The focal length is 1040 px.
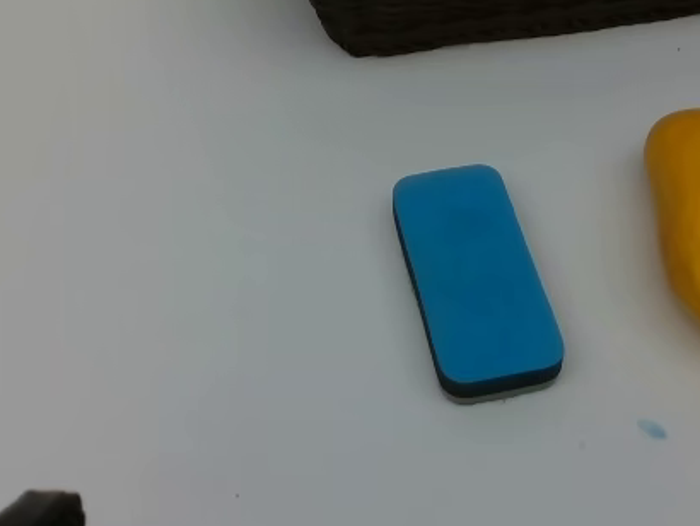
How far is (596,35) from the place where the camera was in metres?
0.517

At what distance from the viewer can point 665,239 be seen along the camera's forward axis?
415 mm

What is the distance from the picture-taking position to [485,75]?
1.657 ft

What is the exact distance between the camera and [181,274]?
0.447m

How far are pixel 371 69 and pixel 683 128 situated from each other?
158 millimetres

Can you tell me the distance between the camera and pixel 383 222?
45.6 centimetres

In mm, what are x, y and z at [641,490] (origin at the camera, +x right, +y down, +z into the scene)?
(105, 82, 376)

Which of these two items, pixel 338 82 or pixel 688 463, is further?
pixel 338 82

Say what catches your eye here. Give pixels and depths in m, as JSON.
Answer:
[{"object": "blue eraser", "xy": [477, 282], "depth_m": 0.415}]

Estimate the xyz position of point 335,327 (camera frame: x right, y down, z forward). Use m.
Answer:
(-0.006, 0.026, 0.426)

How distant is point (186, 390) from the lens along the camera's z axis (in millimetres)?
413

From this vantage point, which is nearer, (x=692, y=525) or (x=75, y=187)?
(x=692, y=525)

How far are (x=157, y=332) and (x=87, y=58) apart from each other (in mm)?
172

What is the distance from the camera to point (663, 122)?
441mm

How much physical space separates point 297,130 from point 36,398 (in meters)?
0.170

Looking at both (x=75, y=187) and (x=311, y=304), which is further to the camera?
(x=75, y=187)

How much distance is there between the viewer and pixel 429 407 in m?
0.402

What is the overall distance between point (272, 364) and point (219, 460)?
1.75 inches
